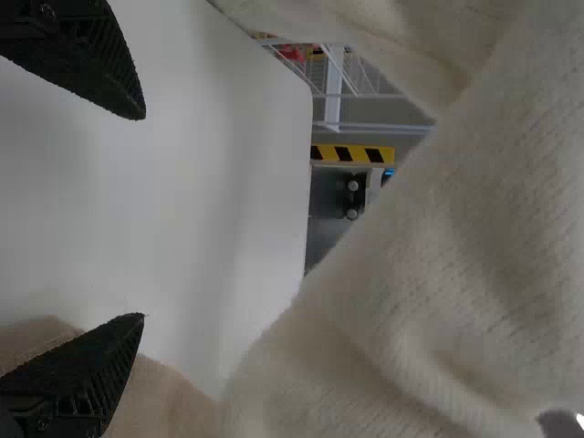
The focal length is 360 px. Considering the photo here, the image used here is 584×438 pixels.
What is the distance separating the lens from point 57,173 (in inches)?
8.03

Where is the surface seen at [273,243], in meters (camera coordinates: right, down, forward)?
(-0.026, 0.039, 0.510)

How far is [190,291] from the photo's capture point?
0.34 metres

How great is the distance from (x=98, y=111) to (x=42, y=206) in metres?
0.07

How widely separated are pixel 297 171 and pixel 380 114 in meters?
1.70

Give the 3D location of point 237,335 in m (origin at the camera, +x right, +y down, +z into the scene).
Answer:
(-0.065, 0.146, 0.435)

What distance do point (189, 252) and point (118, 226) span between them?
0.09 m

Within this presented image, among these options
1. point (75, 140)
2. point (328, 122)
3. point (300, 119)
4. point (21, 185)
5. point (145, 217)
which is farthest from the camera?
point (328, 122)

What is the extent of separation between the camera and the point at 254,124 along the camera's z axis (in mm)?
423

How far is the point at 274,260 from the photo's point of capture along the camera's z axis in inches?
20.45

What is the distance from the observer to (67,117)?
206 mm

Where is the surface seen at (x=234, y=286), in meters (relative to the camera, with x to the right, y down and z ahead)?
(-0.066, 0.083, 0.414)

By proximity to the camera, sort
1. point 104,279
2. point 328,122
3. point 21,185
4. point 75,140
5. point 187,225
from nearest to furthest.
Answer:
point 21,185 → point 75,140 → point 104,279 → point 187,225 → point 328,122

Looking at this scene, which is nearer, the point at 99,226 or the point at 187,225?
the point at 99,226

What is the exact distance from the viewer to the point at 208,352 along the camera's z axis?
376mm

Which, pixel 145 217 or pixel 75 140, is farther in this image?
pixel 145 217

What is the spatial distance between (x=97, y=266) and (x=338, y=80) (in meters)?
1.90

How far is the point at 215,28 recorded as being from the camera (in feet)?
1.09

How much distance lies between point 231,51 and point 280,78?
5.06 inches

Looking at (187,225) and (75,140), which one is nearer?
(75,140)

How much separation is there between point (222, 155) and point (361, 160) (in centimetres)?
189.5

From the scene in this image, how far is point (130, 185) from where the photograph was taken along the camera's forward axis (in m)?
0.26

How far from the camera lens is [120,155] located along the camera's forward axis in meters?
0.24
